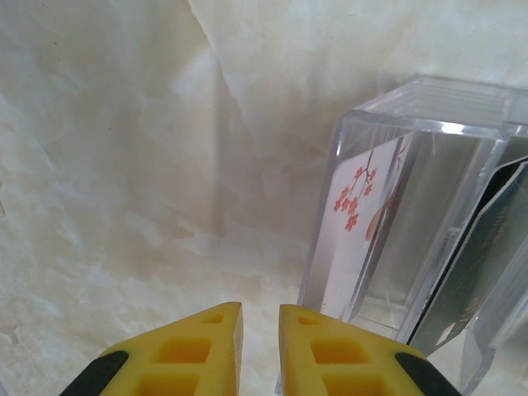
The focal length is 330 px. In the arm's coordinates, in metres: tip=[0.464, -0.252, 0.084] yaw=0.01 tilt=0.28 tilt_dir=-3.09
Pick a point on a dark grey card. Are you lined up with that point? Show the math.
Dark grey card: pixel (478, 256)
Going straight down, the gripper lands at: (300, 213)
Offset right in the image ~ 0.060 m
Offset up in the image ~ 0.015 m, ignoring height (the point only appears below the landing spot because of the viewpoint)
Image right, in the arm's axes = (cos(yaw), sin(yaw)) = (cos(0.01), sin(0.01)) = (1.000, 0.010)
Image up, in the arm's axes = (-sin(yaw), cos(yaw)) = (-0.010, 1.000)
Move = offset right * image right + offset up * image up = 0.060 * (1.000, 0.010) + 0.015 * (-0.010, 1.000) = (0.060, 0.016) m
New position = tip + move = (0.464, -0.252) + (0.060, 0.016) = (0.524, -0.236) m
Length of the move = sqrt(0.060**2 + 0.016**2) = 0.062 m
Lined up (within 0.02 m)? 0.062 >= 0.02, so no
